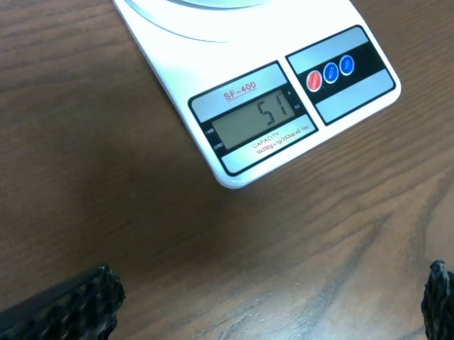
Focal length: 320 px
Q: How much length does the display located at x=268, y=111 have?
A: 5.0 centimetres
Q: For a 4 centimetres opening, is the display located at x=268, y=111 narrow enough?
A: yep
